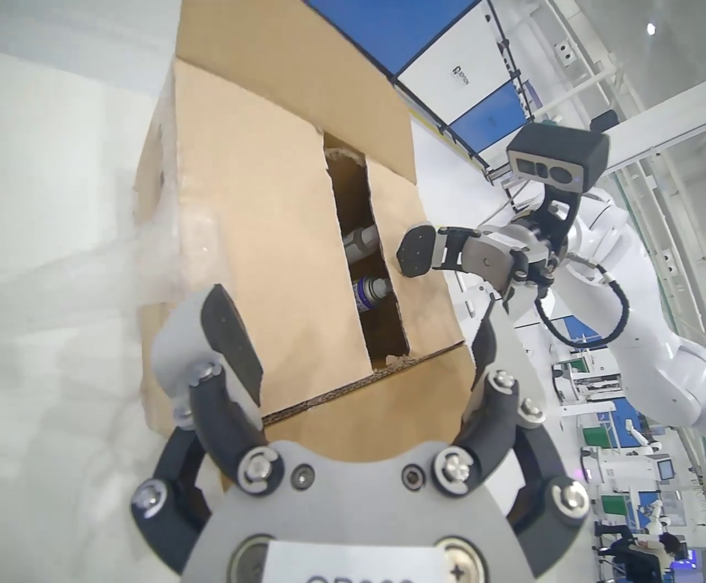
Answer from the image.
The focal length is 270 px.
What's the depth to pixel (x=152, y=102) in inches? 11.8 inches.
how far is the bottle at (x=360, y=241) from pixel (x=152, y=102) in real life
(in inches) 12.0 inches.
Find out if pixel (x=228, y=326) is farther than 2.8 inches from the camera Yes.
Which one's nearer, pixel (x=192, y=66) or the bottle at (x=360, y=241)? Pixel (x=192, y=66).
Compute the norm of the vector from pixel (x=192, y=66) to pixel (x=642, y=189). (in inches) 291.9 inches.
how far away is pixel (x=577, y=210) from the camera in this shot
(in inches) 9.2 inches.
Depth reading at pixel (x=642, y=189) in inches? 182.3 inches.
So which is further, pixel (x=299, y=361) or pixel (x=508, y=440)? Pixel (x=299, y=361).
